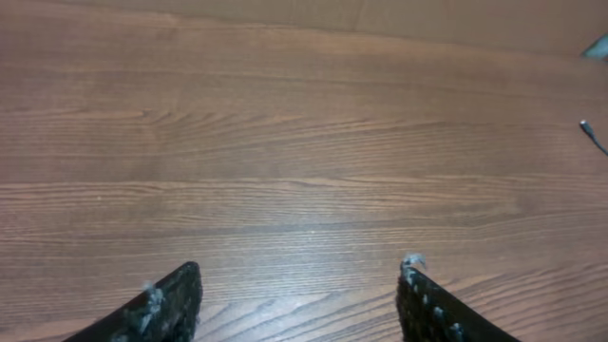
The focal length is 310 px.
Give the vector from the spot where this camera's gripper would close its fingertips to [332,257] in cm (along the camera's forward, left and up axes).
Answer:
(30.5, -3.6, -7.8)

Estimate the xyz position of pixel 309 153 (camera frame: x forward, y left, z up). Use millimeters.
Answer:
(482, -6, 28)

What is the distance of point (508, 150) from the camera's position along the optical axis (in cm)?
57.9

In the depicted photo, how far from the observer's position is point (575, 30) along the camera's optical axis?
770 millimetres

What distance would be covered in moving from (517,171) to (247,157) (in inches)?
18.82

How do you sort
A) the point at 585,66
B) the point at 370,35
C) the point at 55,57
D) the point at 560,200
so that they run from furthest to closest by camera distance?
the point at 585,66 > the point at 370,35 > the point at 560,200 > the point at 55,57

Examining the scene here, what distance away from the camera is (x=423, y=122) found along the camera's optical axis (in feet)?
1.877

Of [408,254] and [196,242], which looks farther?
[408,254]

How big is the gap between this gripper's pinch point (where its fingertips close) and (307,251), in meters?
0.311

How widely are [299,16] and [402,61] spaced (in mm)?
237

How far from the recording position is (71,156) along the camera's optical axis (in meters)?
0.403

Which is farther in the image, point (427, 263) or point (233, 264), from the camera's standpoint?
point (427, 263)

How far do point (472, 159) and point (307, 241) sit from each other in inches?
13.66

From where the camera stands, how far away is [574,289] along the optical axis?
447mm

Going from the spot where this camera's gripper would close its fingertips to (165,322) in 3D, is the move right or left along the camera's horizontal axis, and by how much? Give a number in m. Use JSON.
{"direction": "left", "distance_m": 0.032}

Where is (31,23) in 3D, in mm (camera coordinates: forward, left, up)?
(513, 457, 248)

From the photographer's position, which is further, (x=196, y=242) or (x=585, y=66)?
(x=585, y=66)

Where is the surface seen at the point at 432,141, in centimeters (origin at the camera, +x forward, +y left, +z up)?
(55.1, -22.8, 5.4)

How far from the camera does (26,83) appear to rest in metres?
0.449

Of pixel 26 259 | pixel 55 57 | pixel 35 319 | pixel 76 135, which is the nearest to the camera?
pixel 35 319

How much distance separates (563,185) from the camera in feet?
1.827

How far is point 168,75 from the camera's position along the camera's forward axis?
51.1 centimetres

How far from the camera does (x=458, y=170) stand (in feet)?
1.723

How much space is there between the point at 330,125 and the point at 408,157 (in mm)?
141

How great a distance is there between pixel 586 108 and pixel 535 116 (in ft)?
0.564

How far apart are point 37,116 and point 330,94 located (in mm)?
444

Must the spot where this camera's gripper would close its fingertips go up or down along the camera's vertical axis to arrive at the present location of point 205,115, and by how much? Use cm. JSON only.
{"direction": "up", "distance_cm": 12.1}
